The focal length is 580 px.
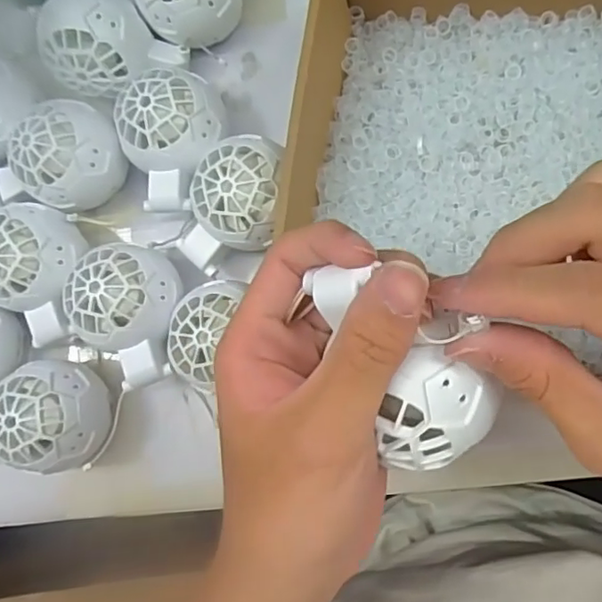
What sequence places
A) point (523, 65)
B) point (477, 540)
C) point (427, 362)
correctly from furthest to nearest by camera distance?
point (477, 540), point (523, 65), point (427, 362)

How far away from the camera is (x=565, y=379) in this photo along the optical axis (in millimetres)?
167

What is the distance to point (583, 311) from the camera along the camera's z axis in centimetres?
14.9

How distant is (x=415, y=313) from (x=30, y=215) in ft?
0.862

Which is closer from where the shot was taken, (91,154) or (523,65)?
(523,65)

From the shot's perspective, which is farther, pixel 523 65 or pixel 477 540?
pixel 477 540

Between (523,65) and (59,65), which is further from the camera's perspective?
(59,65)

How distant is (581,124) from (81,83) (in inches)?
11.17

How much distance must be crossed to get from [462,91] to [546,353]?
0.201 metres

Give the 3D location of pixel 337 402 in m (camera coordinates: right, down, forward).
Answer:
(0.011, 0.030, 0.172)

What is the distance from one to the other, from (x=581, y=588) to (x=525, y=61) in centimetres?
27.8

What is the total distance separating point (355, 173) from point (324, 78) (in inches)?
2.16

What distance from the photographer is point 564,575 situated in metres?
0.293

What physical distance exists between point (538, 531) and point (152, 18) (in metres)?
0.403

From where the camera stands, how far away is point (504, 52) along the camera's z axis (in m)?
0.310

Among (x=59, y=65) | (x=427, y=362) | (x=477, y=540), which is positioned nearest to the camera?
(x=427, y=362)

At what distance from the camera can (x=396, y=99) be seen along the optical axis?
324 mm

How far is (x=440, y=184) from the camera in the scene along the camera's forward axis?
0.317m

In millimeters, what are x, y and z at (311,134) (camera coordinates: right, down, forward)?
(6, -88, 307)

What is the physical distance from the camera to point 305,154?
302 mm

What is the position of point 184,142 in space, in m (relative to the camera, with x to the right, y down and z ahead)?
(-0.064, -0.089, 0.332)

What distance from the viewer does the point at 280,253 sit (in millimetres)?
199

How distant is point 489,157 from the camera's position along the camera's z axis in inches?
12.30
